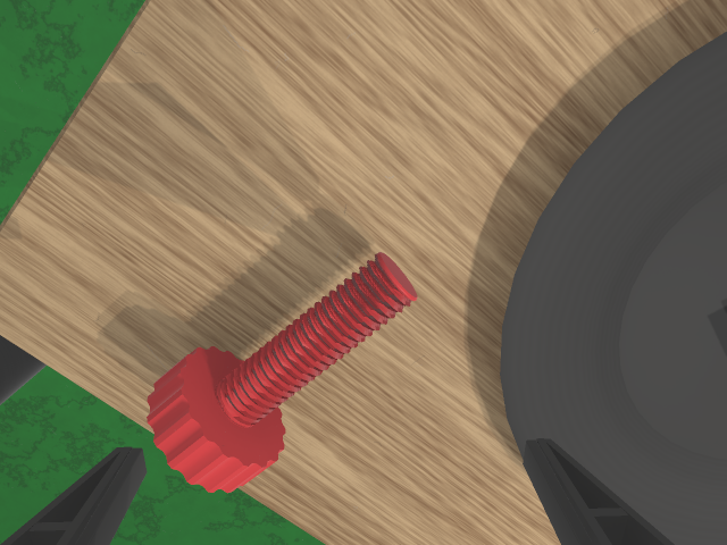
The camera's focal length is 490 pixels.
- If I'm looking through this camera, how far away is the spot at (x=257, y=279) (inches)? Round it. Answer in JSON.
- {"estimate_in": 7}
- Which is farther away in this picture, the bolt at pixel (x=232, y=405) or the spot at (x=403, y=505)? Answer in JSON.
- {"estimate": "spot at (x=403, y=505)"}
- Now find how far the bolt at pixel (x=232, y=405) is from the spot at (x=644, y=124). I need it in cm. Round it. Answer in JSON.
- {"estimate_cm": 16}
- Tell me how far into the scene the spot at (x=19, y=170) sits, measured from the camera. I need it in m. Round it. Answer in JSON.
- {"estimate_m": 1.05}
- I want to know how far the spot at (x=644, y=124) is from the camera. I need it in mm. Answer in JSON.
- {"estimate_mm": 148}
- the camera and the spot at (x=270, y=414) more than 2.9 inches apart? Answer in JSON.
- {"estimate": true}
